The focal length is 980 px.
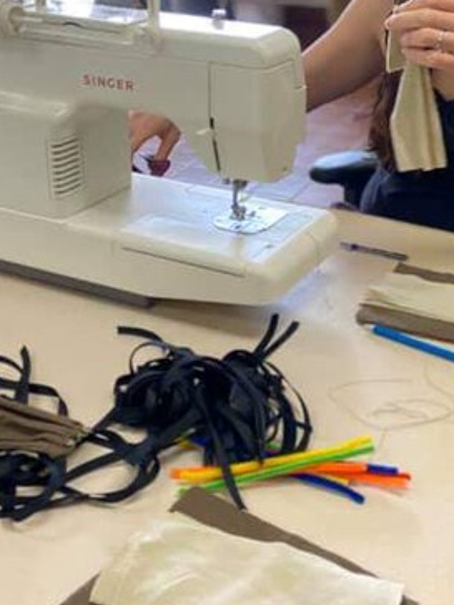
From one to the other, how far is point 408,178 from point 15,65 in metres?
0.59

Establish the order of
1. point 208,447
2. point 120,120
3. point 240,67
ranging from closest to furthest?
point 208,447 → point 240,67 → point 120,120

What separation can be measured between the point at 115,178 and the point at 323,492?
55 centimetres

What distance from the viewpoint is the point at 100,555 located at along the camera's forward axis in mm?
761

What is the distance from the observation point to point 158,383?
90 cm

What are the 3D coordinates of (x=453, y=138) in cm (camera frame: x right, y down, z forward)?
(32, -23, 134)

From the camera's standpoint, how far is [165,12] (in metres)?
1.10

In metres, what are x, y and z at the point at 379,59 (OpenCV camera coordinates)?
(0.24, -0.39, 1.51)

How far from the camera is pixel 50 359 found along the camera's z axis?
40.2 inches

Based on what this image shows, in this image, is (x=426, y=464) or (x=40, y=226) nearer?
(x=426, y=464)

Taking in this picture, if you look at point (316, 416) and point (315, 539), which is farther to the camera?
point (316, 416)

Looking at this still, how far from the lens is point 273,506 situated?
0.81 m

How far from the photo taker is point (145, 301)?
3.67 ft

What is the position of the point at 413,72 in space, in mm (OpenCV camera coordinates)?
(222, -274, 1139)

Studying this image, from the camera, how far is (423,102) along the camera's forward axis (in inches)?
46.3

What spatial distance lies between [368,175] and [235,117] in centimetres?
56

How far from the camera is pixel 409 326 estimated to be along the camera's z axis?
104 centimetres

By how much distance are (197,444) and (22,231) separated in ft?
1.39

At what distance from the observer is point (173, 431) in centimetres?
87

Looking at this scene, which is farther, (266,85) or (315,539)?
(266,85)

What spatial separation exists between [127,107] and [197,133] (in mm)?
96

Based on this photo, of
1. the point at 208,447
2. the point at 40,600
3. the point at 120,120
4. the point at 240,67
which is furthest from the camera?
the point at 120,120

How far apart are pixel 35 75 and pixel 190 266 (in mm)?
298
